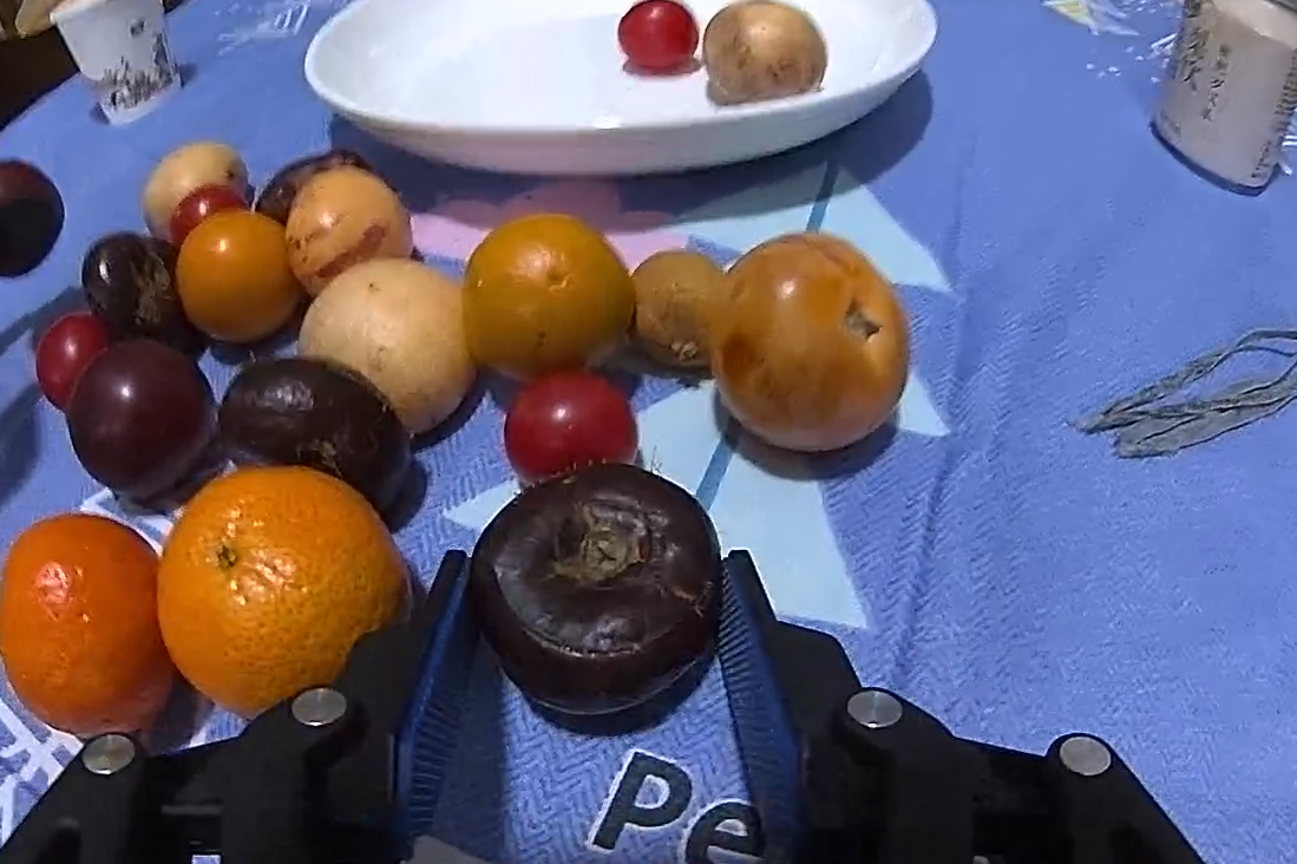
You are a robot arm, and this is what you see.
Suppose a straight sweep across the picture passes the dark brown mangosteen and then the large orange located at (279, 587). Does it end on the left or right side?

left

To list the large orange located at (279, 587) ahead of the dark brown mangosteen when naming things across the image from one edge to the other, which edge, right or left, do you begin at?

left

